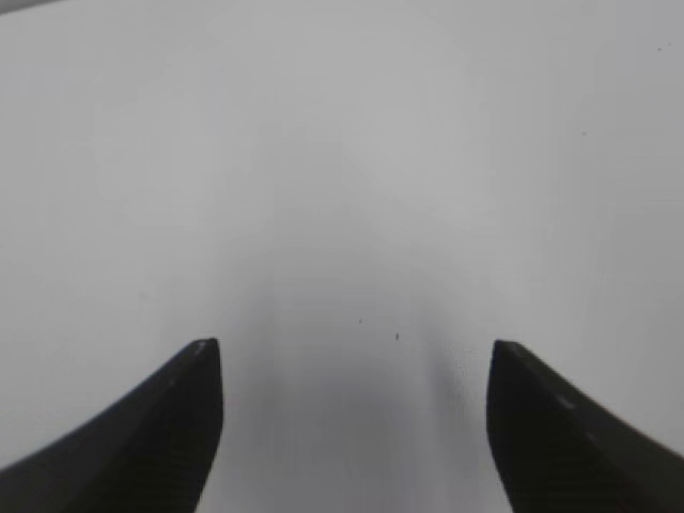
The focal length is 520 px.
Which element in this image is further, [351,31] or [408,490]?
[351,31]

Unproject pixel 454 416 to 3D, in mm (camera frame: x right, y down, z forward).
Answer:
(37, 58, 173)

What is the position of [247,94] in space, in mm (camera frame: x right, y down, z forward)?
(-43, -65, 238)

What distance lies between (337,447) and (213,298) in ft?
0.233

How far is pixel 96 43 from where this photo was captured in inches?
10.32

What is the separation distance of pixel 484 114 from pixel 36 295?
19.4cm

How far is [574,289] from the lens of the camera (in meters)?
0.184

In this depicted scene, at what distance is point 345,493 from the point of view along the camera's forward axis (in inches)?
6.63

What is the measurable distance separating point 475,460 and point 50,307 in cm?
16.7

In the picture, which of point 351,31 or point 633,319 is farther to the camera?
point 351,31

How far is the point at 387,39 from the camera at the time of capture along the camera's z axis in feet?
0.787

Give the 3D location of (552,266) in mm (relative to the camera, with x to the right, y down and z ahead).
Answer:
(75, 10, 189)

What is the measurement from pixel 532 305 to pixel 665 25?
0.139 metres

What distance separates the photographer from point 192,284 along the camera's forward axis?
20.4 cm

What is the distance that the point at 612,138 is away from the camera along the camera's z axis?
205mm

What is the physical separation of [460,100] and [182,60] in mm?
131

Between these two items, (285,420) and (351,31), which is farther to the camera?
(351,31)

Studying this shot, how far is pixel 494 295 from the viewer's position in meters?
0.187

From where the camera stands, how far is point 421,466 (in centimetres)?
16.9

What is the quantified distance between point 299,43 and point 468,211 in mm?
114

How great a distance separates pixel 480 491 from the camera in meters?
0.164
